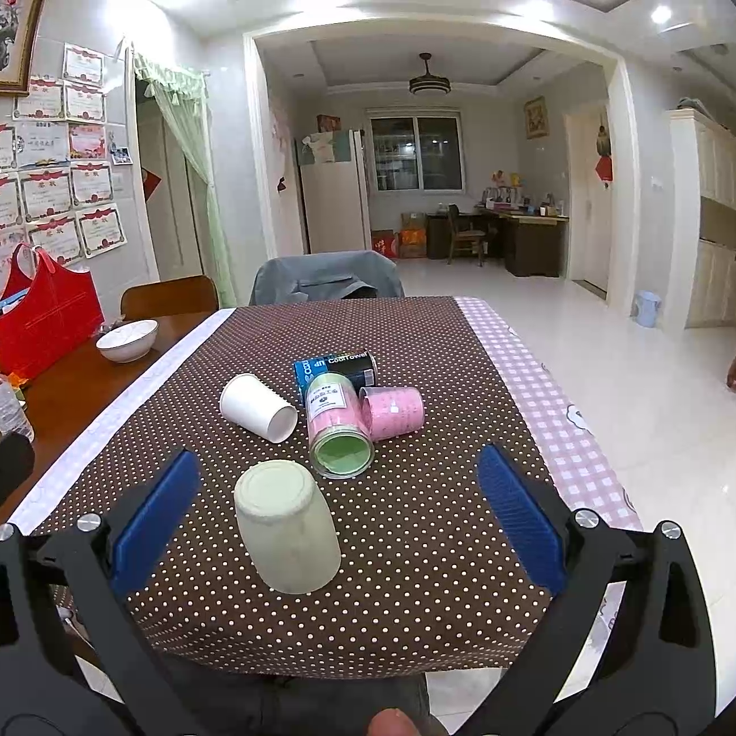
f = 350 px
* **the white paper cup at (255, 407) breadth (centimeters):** 6.0
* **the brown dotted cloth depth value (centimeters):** 22.9
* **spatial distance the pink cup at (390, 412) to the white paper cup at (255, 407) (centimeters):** 16.4
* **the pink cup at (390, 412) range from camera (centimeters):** 39.1
